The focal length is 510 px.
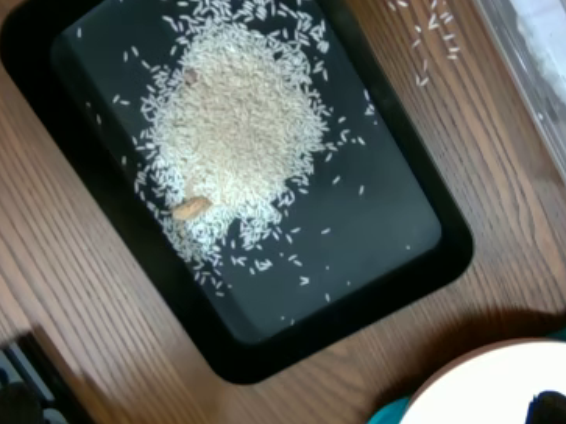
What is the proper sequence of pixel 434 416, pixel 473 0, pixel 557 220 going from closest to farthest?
pixel 473 0 < pixel 557 220 < pixel 434 416

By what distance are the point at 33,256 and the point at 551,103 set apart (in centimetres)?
36.2

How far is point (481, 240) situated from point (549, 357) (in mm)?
93

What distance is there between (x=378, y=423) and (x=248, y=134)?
22.8 centimetres

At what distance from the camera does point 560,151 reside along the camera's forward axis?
32.2 centimetres

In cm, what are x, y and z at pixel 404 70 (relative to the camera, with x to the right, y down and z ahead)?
(7.7, -8.9, 32.2)

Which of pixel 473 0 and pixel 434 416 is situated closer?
pixel 473 0

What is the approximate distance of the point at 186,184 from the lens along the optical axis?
0.343 m

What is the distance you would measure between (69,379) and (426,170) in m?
0.305

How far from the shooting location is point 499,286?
1.136ft

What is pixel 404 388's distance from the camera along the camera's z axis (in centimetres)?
36.6

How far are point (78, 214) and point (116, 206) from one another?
29mm

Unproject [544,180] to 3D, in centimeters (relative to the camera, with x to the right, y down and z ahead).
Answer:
(17.2, -2.1, 33.0)

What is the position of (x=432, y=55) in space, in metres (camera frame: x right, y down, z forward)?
(0.093, -0.098, 0.319)

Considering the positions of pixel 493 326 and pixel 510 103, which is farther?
pixel 493 326

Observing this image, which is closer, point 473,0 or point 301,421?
point 473,0

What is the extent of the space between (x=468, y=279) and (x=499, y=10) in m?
0.172

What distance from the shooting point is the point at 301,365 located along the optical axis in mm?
368

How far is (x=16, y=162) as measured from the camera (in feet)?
1.150

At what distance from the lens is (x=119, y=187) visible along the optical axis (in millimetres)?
347

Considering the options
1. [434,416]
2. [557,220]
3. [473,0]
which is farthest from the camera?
[434,416]

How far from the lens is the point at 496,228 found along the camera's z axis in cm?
33.8

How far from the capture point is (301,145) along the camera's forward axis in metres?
0.334
